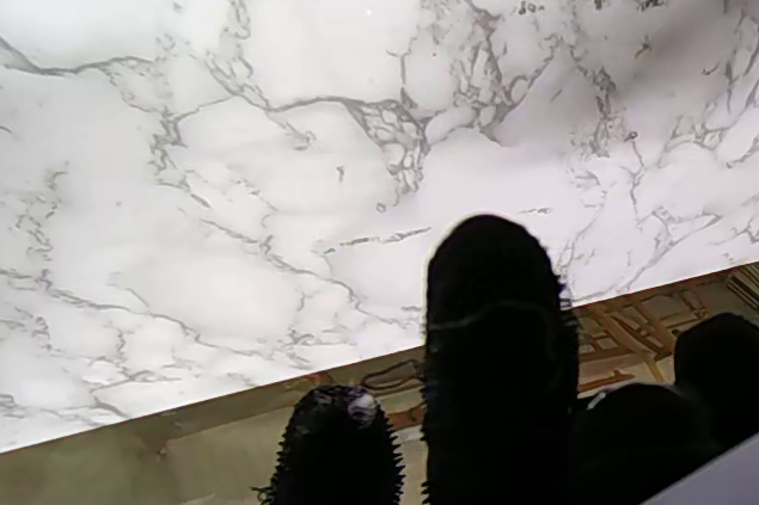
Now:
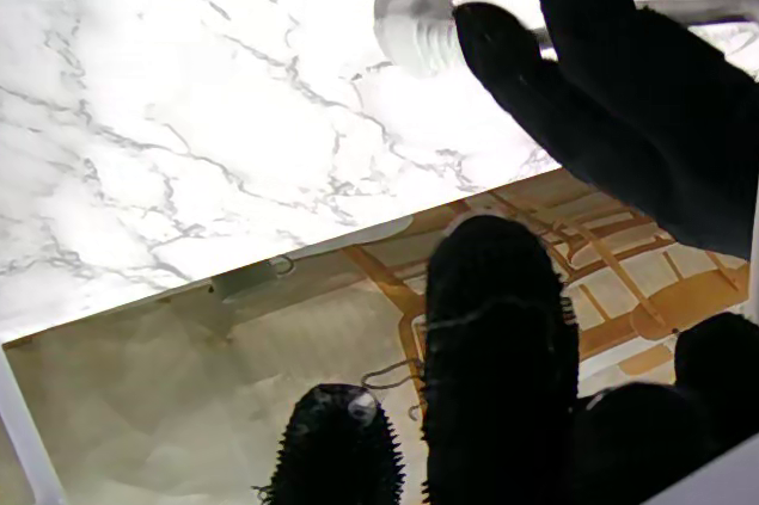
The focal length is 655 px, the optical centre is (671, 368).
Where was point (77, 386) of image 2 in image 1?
out of view
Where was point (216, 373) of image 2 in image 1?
[143, 489]
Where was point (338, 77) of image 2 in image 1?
[311, 250]
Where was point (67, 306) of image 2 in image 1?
out of view
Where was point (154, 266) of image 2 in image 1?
[93, 406]
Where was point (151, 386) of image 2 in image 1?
[70, 500]
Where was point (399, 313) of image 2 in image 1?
hidden
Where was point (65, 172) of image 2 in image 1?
[14, 328]
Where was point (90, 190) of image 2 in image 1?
[37, 343]
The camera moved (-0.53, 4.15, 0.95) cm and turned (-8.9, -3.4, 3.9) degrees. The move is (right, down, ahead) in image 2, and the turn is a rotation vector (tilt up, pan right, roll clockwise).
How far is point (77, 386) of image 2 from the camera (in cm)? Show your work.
Same point in image 1: out of view, so can't triangulate
Estimated depth: about 56.2 cm
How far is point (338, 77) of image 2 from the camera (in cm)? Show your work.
Same point in image 1: (311, 250)
Lens distortion: small
With the camera's turn undone = (311, 250) rotated by (8.9, 3.4, -3.9) degrees = (337, 171)
Disparity in y = 171 - 77 = 94 px
Pixels from centre = 171 - 368 = -197 px
Depth = (focal length * move down - pixels from centre * move ahead) / disparity = (655 * 4.15 - (-197) * 0.95) / 94 = (2718.25 - (-187.15)) / 94 = 2905.4 / 94 = 30.9 cm
